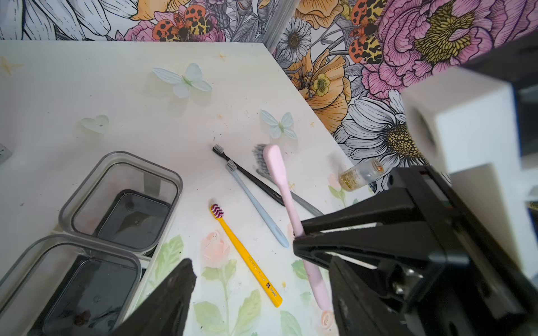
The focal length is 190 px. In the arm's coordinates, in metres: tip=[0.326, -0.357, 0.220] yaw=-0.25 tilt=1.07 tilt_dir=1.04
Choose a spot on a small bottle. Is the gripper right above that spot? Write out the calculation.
Small bottle: pixel (360, 174)
Where the gripper would land: (193, 277)
Gap right in the image ≈ 0.343 m
Gap up in the image ≈ 0.202 m
Image right, in the arm's axes = (cos(yaw), sin(yaw)) = (cos(-0.25), sin(-0.25)) = (0.969, -0.247)
Image up, in the arm's axes = (-sin(yaw), cos(yaw)) = (0.247, 0.969)
Move = gap right × image right + gap up × image up = 0.343 × (0.969, -0.247) + 0.202 × (0.247, 0.969) = (0.382, 0.111) m
New position = tip + move = (0.326, -0.357) + (0.382, 0.111) = (0.708, -0.246) m
Length of the move = √(0.382² + 0.111²) = 0.398 m
Lined up (within 0.02 m)? 0.398 ≥ 0.02, so no
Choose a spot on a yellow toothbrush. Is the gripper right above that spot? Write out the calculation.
Yellow toothbrush: pixel (244, 253)
Where the gripper would land: (193, 277)
Gap right in the image ≈ 0.072 m
Gap up in the image ≈ 0.032 m
Image right, in the arm's axes = (cos(yaw), sin(yaw)) = (cos(-0.25), sin(-0.25)) = (0.969, -0.247)
Image up, in the arm's axes = (-sin(yaw), cos(yaw)) = (0.247, 0.969)
Move = gap right × image right + gap up × image up = 0.072 × (0.969, -0.247) + 0.032 × (0.247, 0.969) = (0.078, 0.013) m
New position = tip + move = (0.326, -0.357) + (0.078, 0.013) = (0.404, -0.344) m
Length of the move = √(0.078² + 0.013²) = 0.079 m
Lined up (within 0.02 m)? 0.079 ≥ 0.02, so no
